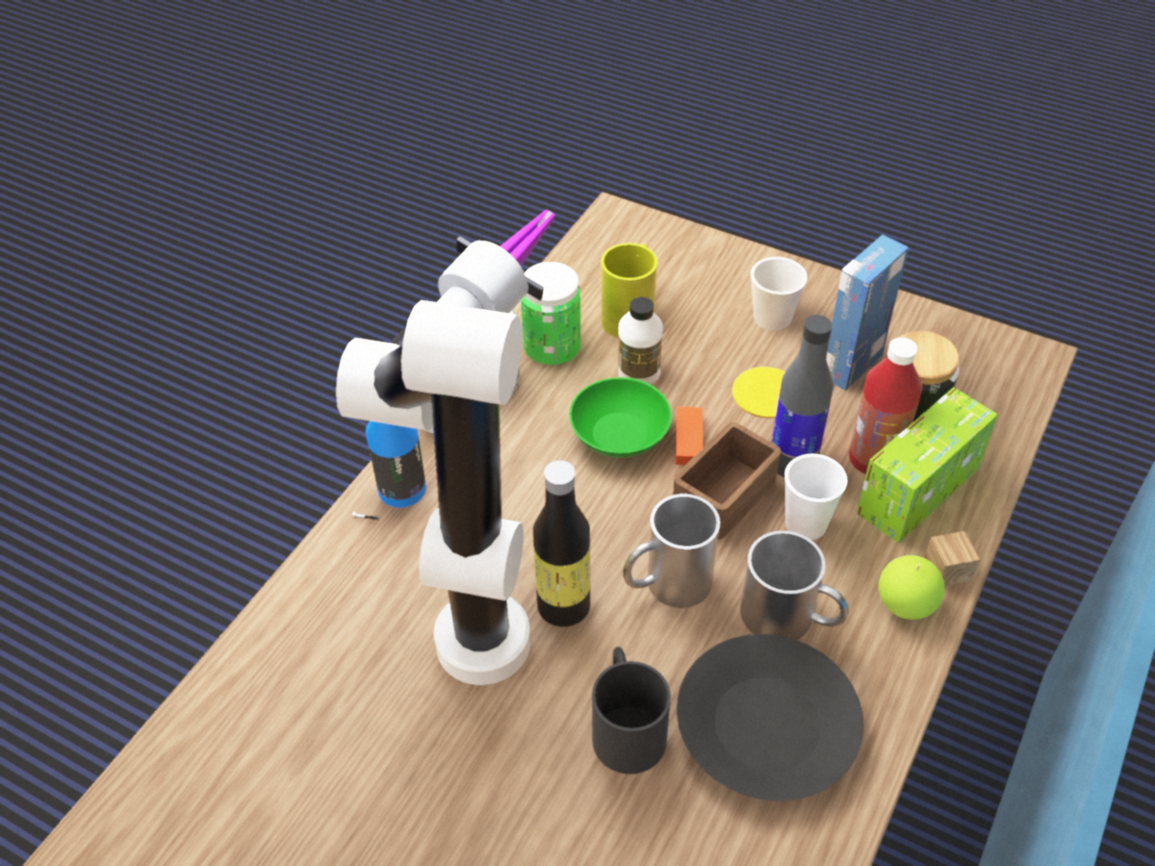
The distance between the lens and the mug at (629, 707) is 1.3 m.
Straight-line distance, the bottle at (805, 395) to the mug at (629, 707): 0.4 m.
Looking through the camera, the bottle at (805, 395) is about 1.4 m away.
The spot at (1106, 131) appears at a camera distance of 3.2 m.
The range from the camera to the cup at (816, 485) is 1.5 m.
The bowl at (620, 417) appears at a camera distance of 1.6 m.
